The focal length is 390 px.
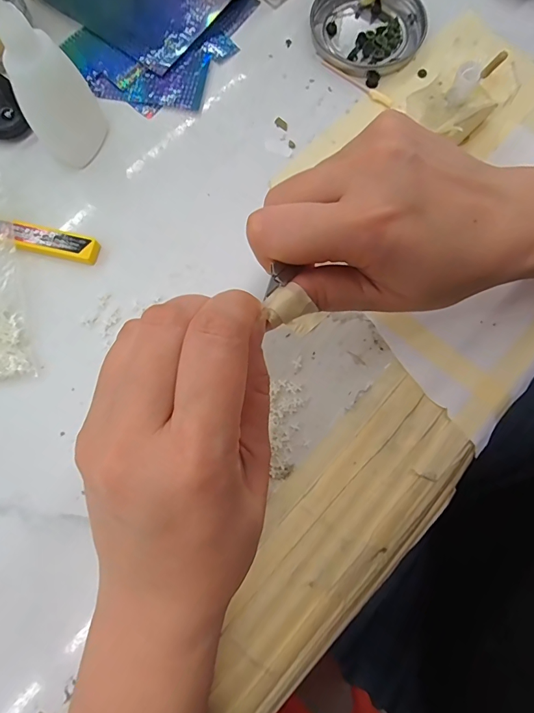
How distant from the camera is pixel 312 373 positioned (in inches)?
9.12

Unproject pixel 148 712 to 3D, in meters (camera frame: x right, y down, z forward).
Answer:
(-0.042, 0.126, 0.137)

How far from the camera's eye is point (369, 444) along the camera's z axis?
21.7 cm

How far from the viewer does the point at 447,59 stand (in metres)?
0.241

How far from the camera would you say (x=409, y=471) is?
212mm

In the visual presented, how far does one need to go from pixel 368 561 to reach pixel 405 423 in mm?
76

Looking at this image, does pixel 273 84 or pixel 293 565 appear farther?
pixel 273 84

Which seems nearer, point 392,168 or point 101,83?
point 392,168

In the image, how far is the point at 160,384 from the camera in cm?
11.3

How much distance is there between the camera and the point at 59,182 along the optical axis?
0.256 m

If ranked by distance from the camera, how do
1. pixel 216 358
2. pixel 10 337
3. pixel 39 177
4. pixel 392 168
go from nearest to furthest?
pixel 216 358 → pixel 392 168 → pixel 10 337 → pixel 39 177

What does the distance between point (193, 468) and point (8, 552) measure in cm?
17.4

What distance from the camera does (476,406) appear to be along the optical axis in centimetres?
22.6

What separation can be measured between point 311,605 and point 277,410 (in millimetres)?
101

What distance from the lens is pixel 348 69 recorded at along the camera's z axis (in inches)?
10.81

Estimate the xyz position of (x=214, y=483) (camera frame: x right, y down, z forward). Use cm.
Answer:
(-1.5, 3.6, 10.9)

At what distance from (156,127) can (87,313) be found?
0.452 ft

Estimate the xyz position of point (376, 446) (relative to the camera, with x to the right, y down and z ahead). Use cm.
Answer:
(6.0, 5.0, 21.6)

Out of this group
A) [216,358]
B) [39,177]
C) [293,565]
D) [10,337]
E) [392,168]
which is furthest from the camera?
[39,177]

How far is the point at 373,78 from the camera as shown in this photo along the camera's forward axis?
0.272m

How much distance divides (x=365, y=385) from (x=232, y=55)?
249mm

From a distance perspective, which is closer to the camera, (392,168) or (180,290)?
(392,168)

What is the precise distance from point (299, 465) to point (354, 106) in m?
0.242
